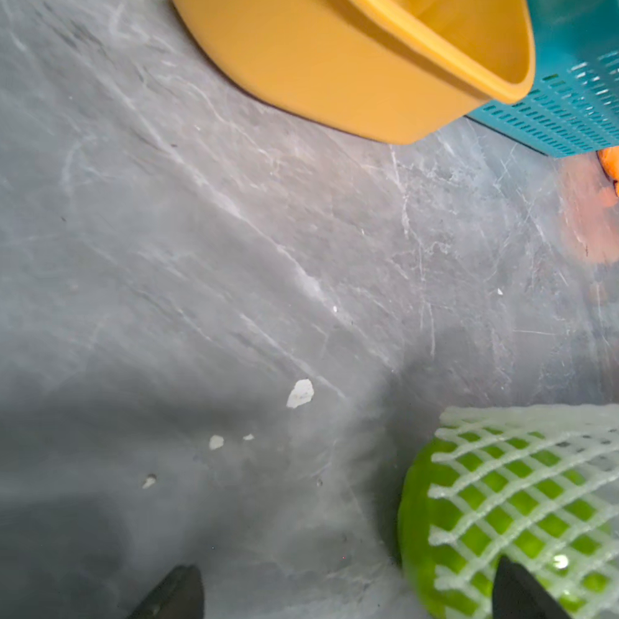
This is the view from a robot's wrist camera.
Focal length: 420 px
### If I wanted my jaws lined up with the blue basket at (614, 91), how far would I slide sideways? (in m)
0.157 m right

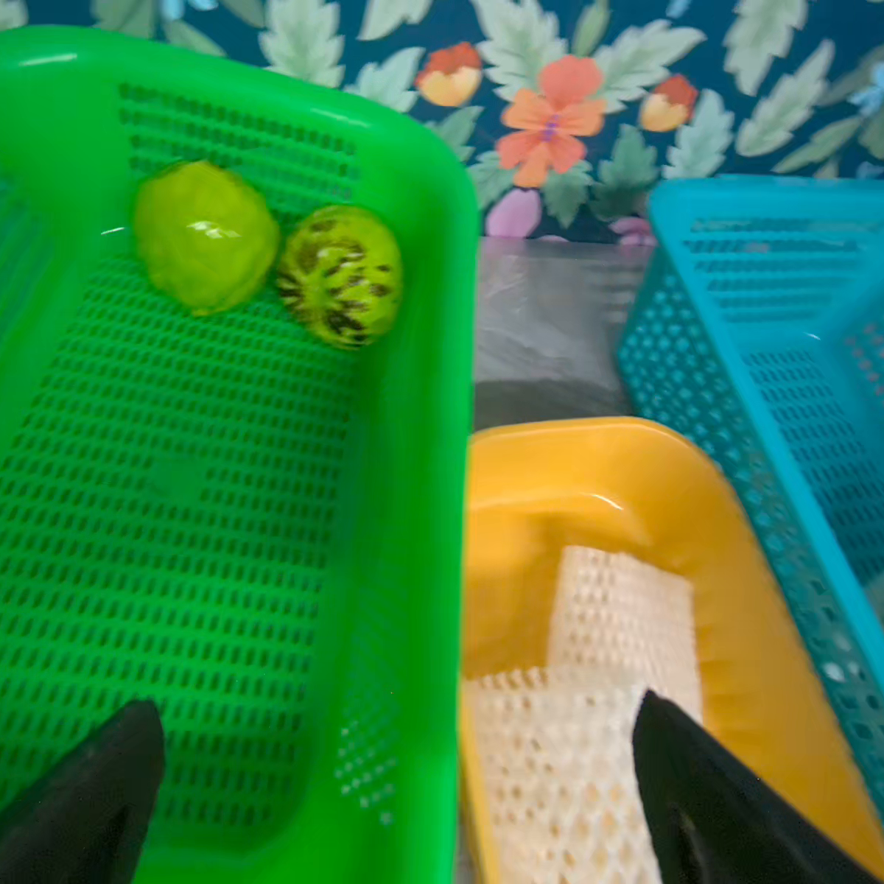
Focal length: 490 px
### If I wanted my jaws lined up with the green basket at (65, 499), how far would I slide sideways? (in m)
0.172 m left

